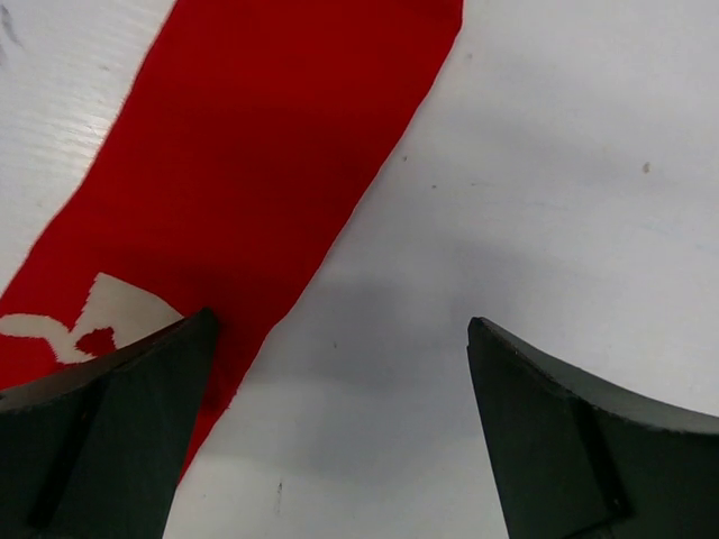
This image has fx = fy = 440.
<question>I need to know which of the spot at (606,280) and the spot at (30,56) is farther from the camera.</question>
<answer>The spot at (606,280)</answer>
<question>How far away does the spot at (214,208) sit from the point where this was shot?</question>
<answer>14.8 cm</answer>
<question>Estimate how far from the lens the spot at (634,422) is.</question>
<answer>6.5 cm</answer>
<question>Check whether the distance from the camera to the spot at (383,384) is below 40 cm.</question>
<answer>Yes</answer>
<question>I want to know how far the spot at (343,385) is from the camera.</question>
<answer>18.0 cm</answer>
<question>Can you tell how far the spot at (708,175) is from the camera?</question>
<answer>19.2 cm</answer>
